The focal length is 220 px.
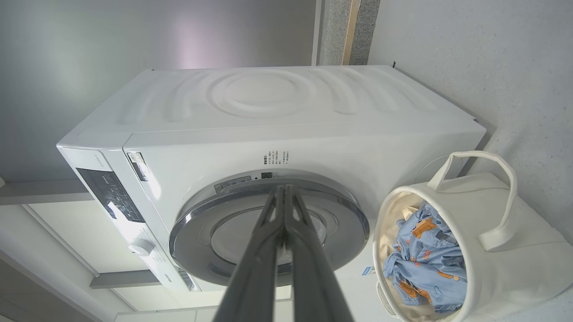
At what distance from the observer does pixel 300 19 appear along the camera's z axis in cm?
106.6

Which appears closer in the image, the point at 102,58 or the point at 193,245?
the point at 193,245

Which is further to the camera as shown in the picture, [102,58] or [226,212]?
[102,58]

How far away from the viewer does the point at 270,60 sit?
1155mm

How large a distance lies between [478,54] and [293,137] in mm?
451

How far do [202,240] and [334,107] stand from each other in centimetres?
43.4

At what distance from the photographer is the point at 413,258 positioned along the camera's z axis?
1.346ft

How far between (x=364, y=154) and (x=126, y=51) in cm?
121.0

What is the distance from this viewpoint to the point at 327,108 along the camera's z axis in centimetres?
48.4

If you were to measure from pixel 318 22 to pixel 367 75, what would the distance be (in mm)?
597

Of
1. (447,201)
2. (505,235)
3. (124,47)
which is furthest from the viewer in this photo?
(124,47)

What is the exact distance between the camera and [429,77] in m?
0.603

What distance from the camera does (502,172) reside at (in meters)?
0.421

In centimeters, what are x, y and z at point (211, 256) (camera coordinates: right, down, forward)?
(-19.4, 25.9, 58.4)

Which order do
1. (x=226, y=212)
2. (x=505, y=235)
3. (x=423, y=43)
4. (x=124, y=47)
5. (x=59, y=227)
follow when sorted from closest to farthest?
(x=505, y=235) < (x=226, y=212) < (x=423, y=43) < (x=124, y=47) < (x=59, y=227)

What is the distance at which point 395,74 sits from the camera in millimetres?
680

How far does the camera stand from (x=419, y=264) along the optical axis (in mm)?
396

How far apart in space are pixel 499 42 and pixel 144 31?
1.283m

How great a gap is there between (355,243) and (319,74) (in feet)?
1.585

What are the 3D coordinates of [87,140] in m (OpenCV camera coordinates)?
(-0.347, -0.034, 0.377)

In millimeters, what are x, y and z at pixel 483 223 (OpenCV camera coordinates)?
(305, 98, 323)

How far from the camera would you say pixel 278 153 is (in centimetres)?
40.0
